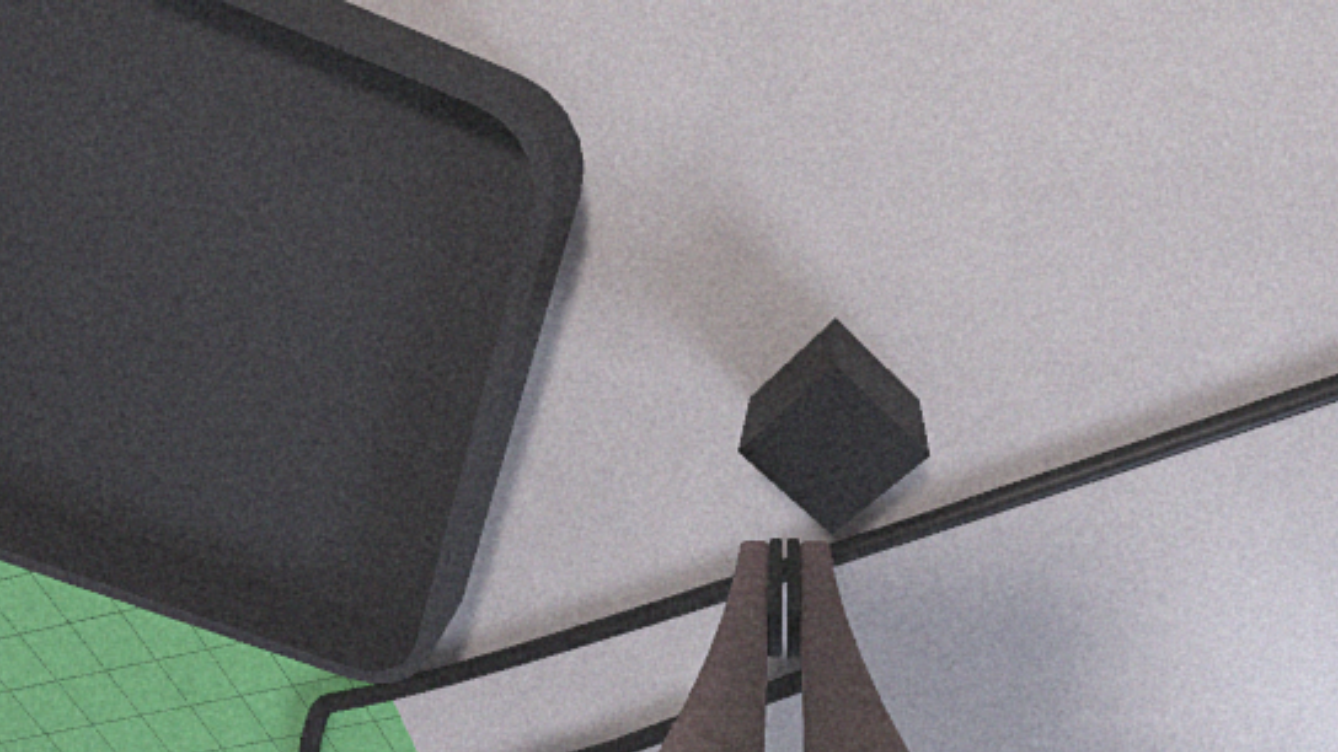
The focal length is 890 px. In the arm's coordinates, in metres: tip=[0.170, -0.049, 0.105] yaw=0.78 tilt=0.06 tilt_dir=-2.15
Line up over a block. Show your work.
Block: pixel (835, 428)
Where the gripper would land: (793, 468)
Error right in the image ≈ 0.009 m
Error up in the image ≈ 0.025 m
Image right, in the arm's axes = (cos(yaw), sin(yaw)) = (cos(0.78), sin(0.78)) = (0.711, 0.703)
Image up, in the arm's axes = (-sin(yaw), cos(yaw)) = (-0.703, 0.711)
Move = error right × image right + error up × image up = 0.009 × (0.711, 0.703) + 0.025 × (-0.703, 0.711) = (-0.011, 0.024) m
Target = tip + move = (0.170, -0.049) + (-0.011, 0.024) = (0.159, -0.025) m
Length of the move = √((-0.011)² + 0.024²) = 0.026 m
Lined up already (within 0.02 m)? 0.026 ≥ 0.02, so no
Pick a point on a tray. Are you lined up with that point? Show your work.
Tray: pixel (259, 310)
Where the gripper would land: (793, 468)
Error right in the image ≈ -0.123 m
Error up in the image ≈ 0.038 m
Image right, in the arm's axes = (cos(yaw), sin(yaw)) = (cos(0.78), sin(0.78)) = (0.711, 0.703)
Image up, in the arm's axes = (-sin(yaw), cos(yaw)) = (-0.703, 0.711)
Move = error right × image right + error up × image up = -0.123 × (0.711, 0.703) + 0.038 × (-0.703, 0.711) = (-0.114, -0.059) m
Target = tip + move = (0.170, -0.049) + (-0.114, -0.059) = (0.056, -0.108) m
Length of the move = √((-0.114)² + (-0.059)²) = 0.128 m
Lined up (within 0.02 m)? 0.128 ≥ 0.02, so no
